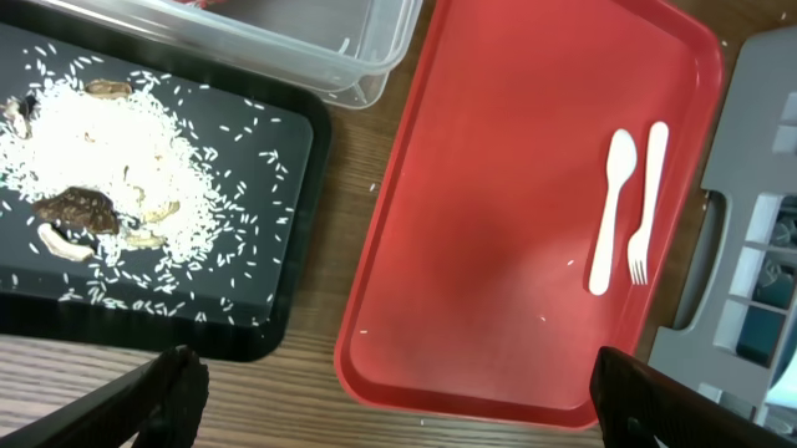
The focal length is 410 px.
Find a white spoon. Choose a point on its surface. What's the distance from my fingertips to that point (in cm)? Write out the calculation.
Where the fingertips would meet: at (395, 368), depth ≈ 9.5 cm
White spoon: at (620, 163), depth ≈ 37.6 cm
Forward = object depth − fingertip depth = 37.6 − 9.5 = 28.1 cm
Right of the fingertips ≈ 20.8 cm
Down from the fingertips ≈ -9.1 cm
Total distance = √(forward² + right² + down²) = √(28.1² + 20.8² + (-9.1)²) = 36.1 cm
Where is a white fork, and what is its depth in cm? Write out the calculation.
Position in the image: (660, 131)
Opposite edges: (634, 284), (658, 123)
Size in pixels = √((658 − 634)² + (284 − 123)²) = 163 px
Actual size ≈ 15.9 cm
Distance = focal length × actual size ÷ size in pixels = 410 × 15.9 ÷ 163 = 40.0 cm
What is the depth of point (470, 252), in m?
0.351
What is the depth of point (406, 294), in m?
0.338
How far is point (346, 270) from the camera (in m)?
0.323
